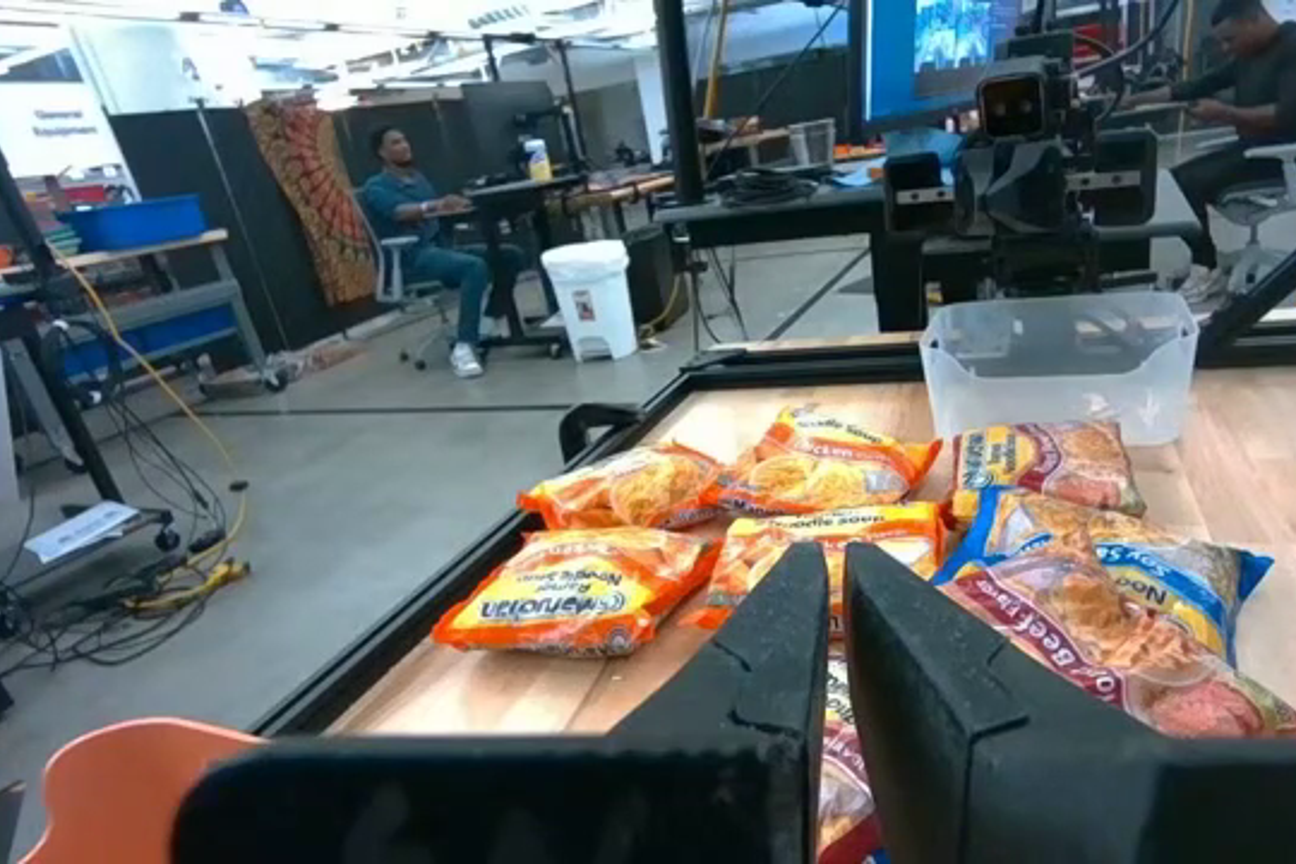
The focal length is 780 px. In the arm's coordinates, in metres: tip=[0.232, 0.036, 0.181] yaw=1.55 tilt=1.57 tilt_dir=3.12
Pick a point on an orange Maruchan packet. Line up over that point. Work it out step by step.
Orange Maruchan packet: pixel (577, 598)
Going straight down, the gripper lands: below the picture
Gap right in the picture ≈ -0.133 m
Gap up in the picture ≈ 0.267 m
Picture right, in the arm's axes = (cos(yaw), sin(yaw)) = (cos(1.55), sin(1.55)) = (0.021, 1.000)
Picture up, in the arm's axes = (-sin(yaw), cos(yaw)) = (-1.000, 0.021)
Move = gap right × picture right + gap up × picture up = -0.133 × (0.021, 1.000) + 0.267 × (-1.000, 0.021) = (-0.270, -0.127) m
New position = tip + move = (0.232, 0.036) + (-0.270, -0.127) = (-0.038, -0.091) m
Distance to move = √((-0.270)² + (-0.127)²) = 0.298 m
Lined up before moving (within 0.02 m)? 0.298 ≥ 0.02, so no
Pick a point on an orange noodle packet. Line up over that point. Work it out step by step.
Orange noodle packet: pixel (646, 488)
Going straight down, the gripper lands: below the picture
Gap right in the picture ≈ -0.111 m
Gap up in the picture ≈ 0.394 m
Picture right, in the arm's axes = (cos(yaw), sin(yaw)) = (cos(1.55), sin(1.55)) = (0.021, 1.000)
Picture up, in the arm's axes = (-sin(yaw), cos(yaw)) = (-1.000, 0.021)
Move = gap right × picture right + gap up × picture up = -0.111 × (0.021, 1.000) + 0.394 × (-1.000, 0.021) = (-0.396, -0.103) m
New position = tip + move = (0.232, 0.036) + (-0.396, -0.103) = (-0.164, -0.067) m
Distance to move = √((-0.396)² + (-0.103)²) = 0.409 m
Lined up before moving (within 0.02 m)? 0.409 ≥ 0.02, so no
